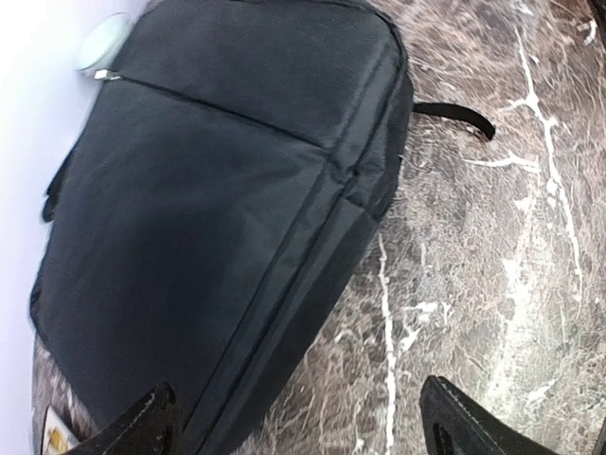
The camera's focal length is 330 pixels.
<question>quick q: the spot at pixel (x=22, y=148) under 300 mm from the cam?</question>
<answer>no</answer>
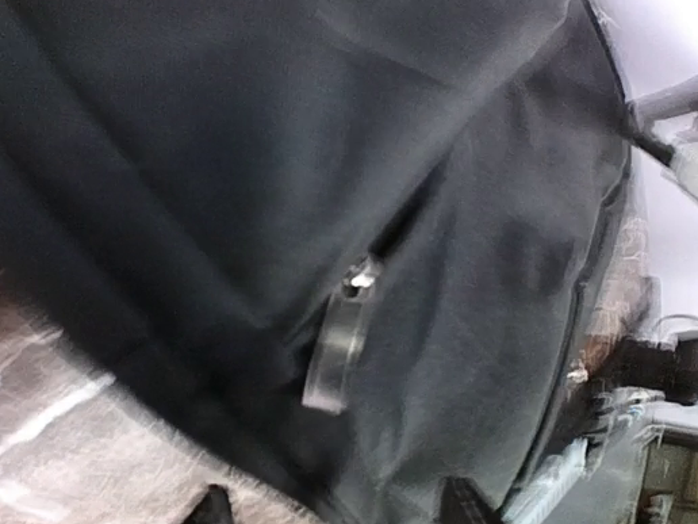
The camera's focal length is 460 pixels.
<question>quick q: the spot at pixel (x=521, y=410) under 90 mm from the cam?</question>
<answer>no</answer>
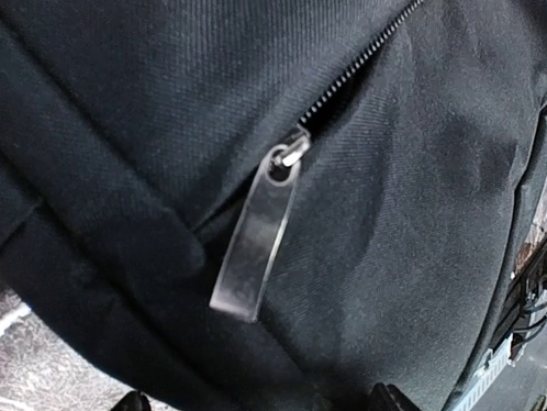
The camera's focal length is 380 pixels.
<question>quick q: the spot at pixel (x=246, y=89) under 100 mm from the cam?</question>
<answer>yes</answer>
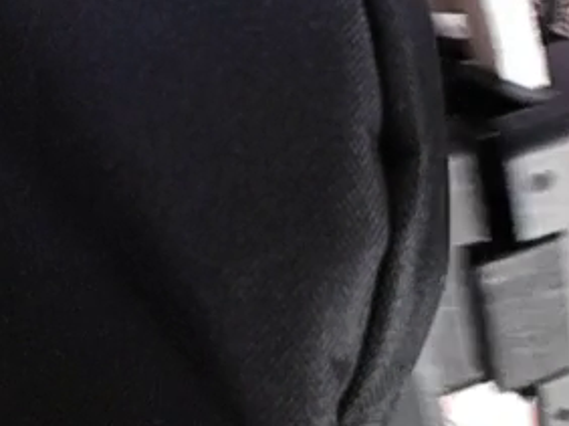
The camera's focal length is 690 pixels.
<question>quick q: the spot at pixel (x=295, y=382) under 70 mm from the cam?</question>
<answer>no</answer>
